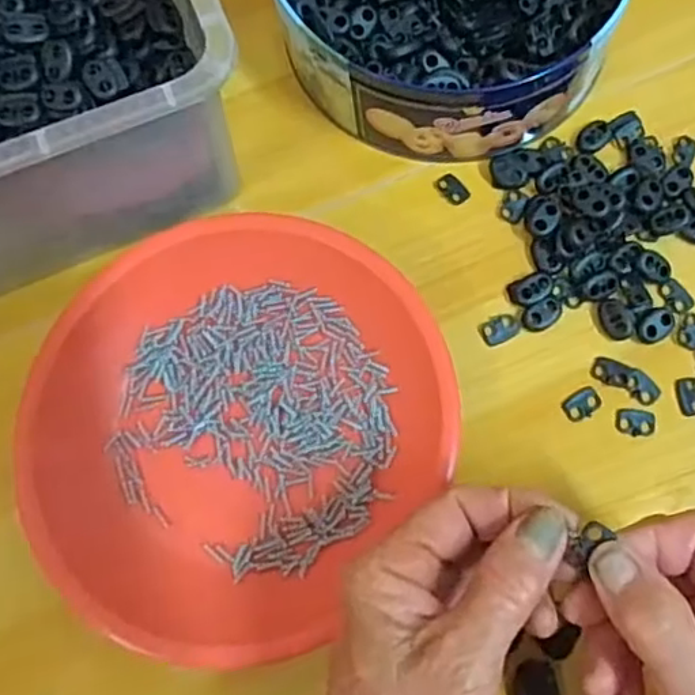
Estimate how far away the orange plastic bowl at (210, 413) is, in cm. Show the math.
Endpoints: (237, 212), (237, 668)
True size ≈ 21.5 cm
Size in the image = 668 − 212 = 456 px
Focal length ≈ 760 px
Depth = focal length × true size / size in the image = 760 × 21.5 / 456 = 35.8 cm
